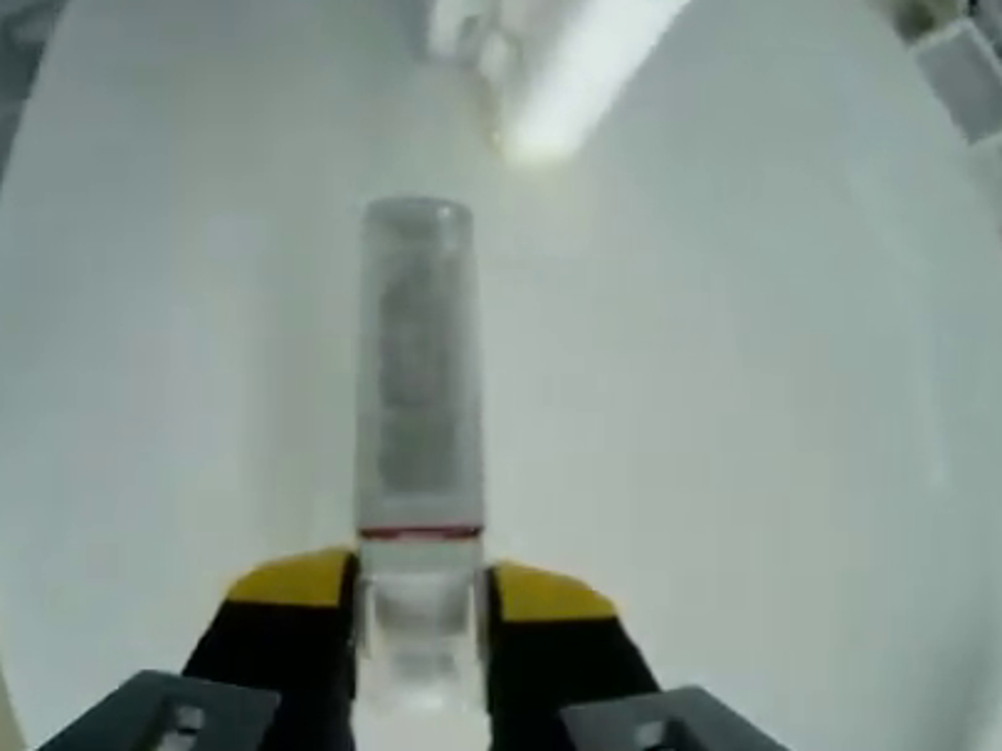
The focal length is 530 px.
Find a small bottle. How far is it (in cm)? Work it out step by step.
Position in the image: (415, 418)
Opposite edges: (356, 453), (482, 453)
Size in pixels = 482 − 356 = 126 px
Actual size ≈ 2.6 cm
Distance = focal length × actual size / size in pixels = 530 × 2.6 / 126 = 10.9 cm
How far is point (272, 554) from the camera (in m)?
0.16
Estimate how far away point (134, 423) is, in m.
0.17
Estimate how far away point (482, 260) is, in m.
0.21
